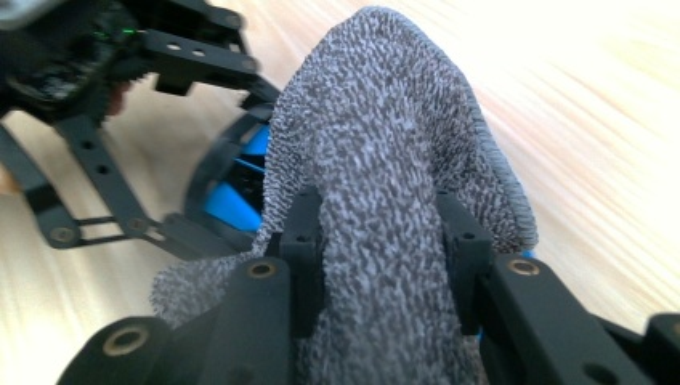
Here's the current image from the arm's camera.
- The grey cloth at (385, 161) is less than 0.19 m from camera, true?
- yes
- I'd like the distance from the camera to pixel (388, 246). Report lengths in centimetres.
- 7.1 cm
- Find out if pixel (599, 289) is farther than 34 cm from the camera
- no
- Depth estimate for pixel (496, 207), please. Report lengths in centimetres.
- 9.7 cm
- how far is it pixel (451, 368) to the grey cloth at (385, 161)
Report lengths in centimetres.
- 4.4 cm
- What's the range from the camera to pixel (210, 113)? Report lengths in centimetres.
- 21.3 cm
